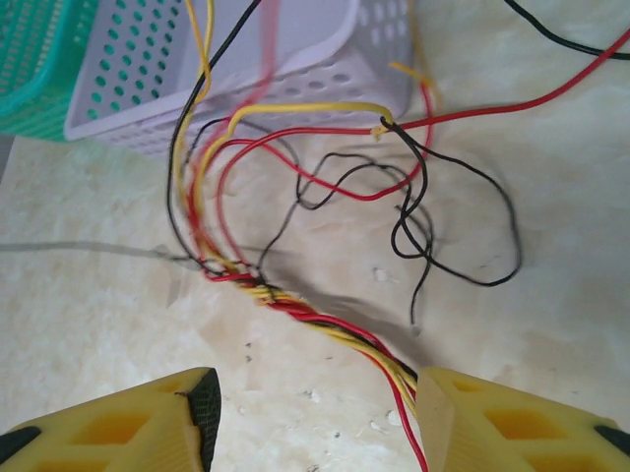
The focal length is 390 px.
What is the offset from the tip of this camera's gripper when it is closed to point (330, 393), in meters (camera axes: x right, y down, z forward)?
(0.008, 0.049, 0.118)

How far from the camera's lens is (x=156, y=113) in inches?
8.84

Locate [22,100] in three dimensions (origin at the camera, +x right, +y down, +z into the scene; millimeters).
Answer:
(-231, -110, 301)

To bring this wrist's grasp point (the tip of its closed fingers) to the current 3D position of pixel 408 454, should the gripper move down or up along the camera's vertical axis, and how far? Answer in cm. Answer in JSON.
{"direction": "down", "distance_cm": 6.7}

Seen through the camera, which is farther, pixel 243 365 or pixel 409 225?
pixel 243 365

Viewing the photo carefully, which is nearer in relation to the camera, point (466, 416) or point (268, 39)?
point (466, 416)

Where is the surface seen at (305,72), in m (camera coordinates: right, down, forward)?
(-0.004, -0.077, 0.177)

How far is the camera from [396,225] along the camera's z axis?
0.21 m

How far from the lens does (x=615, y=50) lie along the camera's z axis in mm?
174

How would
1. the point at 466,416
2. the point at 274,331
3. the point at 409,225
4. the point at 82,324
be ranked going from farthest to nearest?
the point at 82,324, the point at 274,331, the point at 409,225, the point at 466,416

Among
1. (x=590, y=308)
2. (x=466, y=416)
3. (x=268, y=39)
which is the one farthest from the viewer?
(x=268, y=39)

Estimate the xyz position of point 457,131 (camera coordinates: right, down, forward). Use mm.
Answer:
(76, -58, 207)

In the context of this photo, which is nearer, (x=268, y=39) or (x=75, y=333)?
(x=268, y=39)

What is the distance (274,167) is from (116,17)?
0.20m

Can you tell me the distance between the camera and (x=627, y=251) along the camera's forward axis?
0.508 ft

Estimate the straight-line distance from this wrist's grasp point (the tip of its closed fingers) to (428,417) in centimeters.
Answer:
2.6

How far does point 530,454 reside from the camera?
0.06m

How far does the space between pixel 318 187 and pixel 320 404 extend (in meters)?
0.13

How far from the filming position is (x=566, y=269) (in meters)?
0.17

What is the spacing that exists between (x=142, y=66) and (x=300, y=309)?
0.27 metres

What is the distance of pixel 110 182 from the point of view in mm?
405

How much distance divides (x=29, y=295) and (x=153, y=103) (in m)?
0.36

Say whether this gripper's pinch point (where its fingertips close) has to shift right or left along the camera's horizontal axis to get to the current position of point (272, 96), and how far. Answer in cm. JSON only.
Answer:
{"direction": "left", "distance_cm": 2.3}

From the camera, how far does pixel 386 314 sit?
0.20 metres

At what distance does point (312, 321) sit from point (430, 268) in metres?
0.07

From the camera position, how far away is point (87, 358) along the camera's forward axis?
35.2cm

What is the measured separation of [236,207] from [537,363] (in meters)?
0.21
